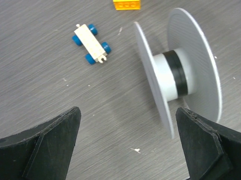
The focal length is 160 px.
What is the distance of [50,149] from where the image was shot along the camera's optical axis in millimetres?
94

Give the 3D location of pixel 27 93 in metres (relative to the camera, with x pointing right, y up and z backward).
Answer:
(-0.236, -0.008, -0.432)

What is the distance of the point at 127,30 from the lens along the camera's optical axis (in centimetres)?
41.3

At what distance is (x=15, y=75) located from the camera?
0.449 m

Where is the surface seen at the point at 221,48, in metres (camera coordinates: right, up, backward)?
(0.236, 0.098, -0.359)

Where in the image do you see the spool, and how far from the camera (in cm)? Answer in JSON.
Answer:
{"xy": [170, 75], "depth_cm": 23.3}

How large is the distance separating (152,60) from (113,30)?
0.277 meters

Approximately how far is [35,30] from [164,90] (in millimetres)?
412

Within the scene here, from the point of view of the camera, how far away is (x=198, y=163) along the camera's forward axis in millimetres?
99

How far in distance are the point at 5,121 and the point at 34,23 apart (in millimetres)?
273

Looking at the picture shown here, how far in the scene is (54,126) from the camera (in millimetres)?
99

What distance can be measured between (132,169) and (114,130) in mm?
93

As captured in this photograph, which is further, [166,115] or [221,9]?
[221,9]

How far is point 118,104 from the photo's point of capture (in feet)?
1.249

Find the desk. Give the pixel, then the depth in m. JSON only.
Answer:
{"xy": [31, 75], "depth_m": 0.440}

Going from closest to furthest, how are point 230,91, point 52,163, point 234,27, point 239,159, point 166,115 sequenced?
point 239,159, point 52,163, point 166,115, point 230,91, point 234,27

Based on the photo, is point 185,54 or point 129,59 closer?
point 185,54

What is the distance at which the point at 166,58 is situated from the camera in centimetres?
24.2

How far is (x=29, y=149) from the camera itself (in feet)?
0.249
